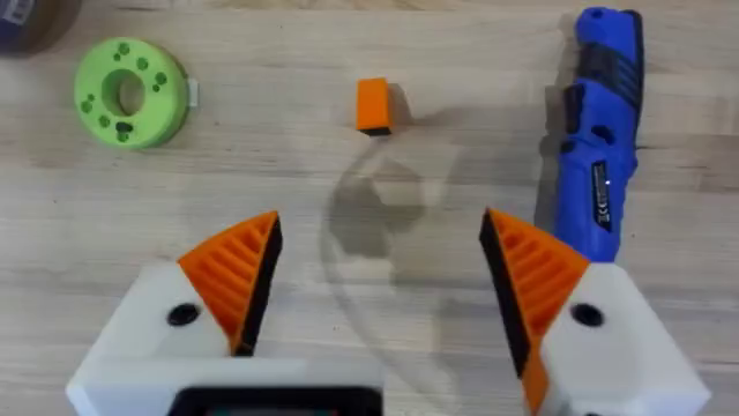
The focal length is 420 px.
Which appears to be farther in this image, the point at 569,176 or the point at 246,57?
the point at 246,57

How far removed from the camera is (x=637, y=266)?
34.5 centimetres

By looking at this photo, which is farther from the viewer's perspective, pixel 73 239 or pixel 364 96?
pixel 73 239

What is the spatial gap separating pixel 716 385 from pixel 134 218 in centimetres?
51.4

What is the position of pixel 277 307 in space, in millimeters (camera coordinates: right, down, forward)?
(-85, 94, 371)

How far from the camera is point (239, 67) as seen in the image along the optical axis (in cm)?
35.1

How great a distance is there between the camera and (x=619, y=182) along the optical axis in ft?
0.988

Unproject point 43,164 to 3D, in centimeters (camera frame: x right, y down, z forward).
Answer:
(-29.3, -3.2, 37.3)

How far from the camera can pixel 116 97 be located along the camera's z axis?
1.163 ft

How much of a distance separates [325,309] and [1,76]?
34.6 centimetres

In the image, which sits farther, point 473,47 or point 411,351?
point 411,351

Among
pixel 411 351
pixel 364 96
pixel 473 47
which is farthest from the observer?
pixel 411 351

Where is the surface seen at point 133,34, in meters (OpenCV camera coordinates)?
(-0.203, -0.141, 0.355)

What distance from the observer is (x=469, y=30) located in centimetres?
33.6

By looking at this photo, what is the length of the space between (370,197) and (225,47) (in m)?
0.172

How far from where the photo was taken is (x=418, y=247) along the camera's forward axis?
356 millimetres

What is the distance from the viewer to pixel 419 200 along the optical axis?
0.352 m

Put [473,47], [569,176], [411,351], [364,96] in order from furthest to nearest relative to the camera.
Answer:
[411,351]
[473,47]
[569,176]
[364,96]

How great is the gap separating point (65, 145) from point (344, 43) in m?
0.260

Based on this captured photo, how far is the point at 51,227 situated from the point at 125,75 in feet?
0.511

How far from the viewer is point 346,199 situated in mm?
356

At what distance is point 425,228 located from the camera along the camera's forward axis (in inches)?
13.93

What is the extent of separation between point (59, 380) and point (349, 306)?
0.937 ft
